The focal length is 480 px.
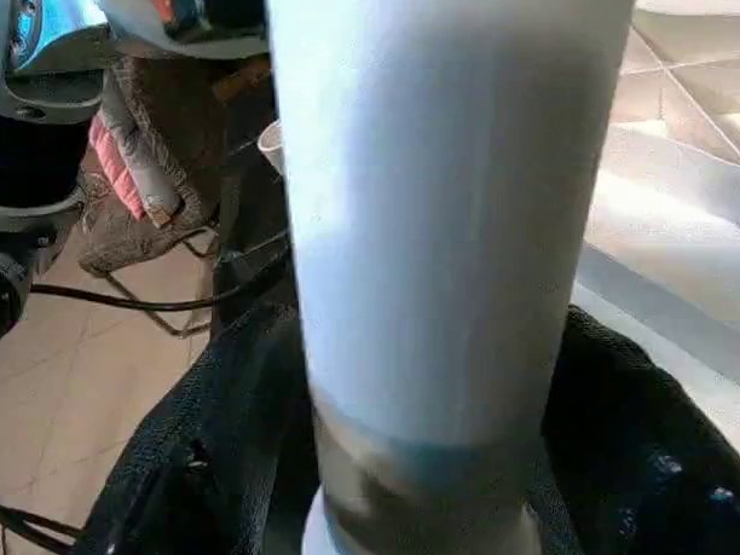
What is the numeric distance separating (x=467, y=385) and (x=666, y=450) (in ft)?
0.088

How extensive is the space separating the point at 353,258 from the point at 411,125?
1.8cm

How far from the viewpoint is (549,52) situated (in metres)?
0.049

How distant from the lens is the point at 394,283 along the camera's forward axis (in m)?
0.059

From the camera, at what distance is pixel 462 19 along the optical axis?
4.7cm

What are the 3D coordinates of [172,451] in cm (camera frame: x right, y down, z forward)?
(-2.5, 2.2, 6.1)

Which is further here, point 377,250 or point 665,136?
point 665,136

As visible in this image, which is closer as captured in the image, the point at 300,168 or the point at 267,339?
the point at 300,168

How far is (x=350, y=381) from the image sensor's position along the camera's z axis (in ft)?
0.226

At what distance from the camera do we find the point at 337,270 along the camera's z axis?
0.206ft

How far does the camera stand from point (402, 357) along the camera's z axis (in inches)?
2.50

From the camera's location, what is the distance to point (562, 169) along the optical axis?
0.184ft

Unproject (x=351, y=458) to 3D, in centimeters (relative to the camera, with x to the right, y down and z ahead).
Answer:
(-0.3, 2.9, 7.6)

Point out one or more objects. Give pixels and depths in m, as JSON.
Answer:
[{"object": "flare", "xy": [412, 524], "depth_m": 0.077}]

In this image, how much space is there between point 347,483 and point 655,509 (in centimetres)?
4.5

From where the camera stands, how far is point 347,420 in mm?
72
